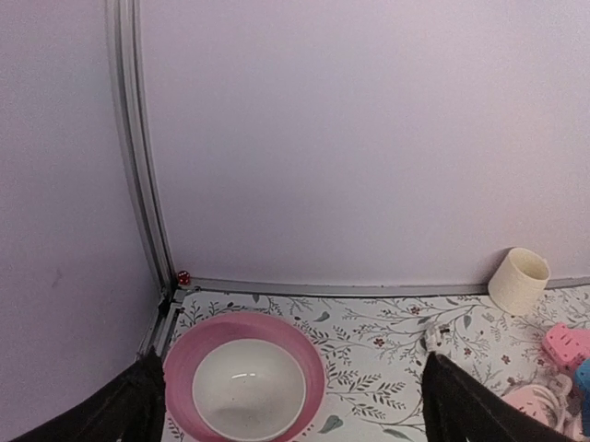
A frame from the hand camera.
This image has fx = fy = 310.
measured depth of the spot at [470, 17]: 11.2 in.
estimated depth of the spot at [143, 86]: 13.4 in.
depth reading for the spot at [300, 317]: 17.8 in.
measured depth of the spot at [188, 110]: 14.3 in.
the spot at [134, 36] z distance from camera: 11.8 in.
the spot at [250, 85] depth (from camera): 13.6 in.
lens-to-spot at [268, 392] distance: 12.7 in.
